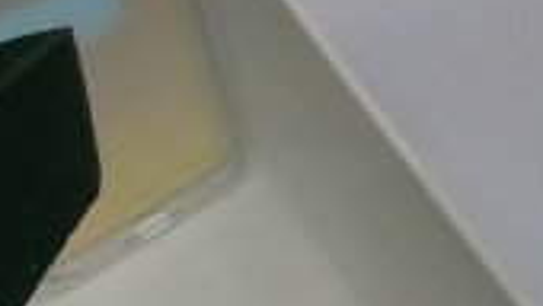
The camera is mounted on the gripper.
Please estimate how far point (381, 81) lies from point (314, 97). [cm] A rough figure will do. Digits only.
10
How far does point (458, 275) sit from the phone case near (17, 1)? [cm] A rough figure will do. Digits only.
13
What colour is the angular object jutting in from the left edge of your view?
Very dark, nearly black
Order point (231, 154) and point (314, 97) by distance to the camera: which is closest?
point (314, 97)
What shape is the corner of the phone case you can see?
The corner is rounded.
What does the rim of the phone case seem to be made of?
Clear plastic
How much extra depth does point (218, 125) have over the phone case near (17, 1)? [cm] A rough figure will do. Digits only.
5
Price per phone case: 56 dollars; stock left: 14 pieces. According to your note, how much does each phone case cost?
Each phone case costs 56 dollars.
